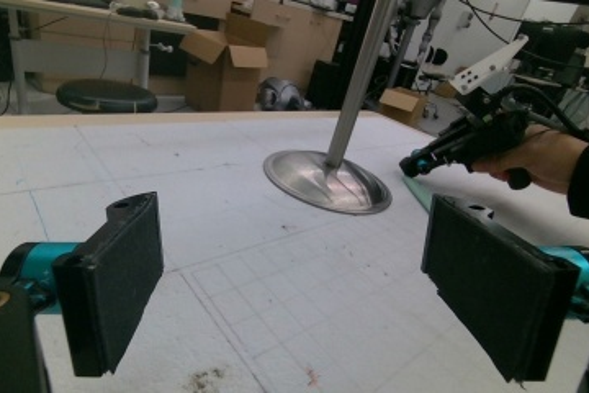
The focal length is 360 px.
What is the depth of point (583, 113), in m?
2.913
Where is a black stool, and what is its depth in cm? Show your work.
Location: (94, 95)
Endpoints: (56, 95), (154, 95)
Apparent span = 154 - 56 = 98 px
Actual span ~ 29.9 cm
Distance = focal length * actual span / apparent span = 360 * 29.9 / 98 = 109.8 cm
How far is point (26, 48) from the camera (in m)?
1.619
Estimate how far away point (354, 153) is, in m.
0.512
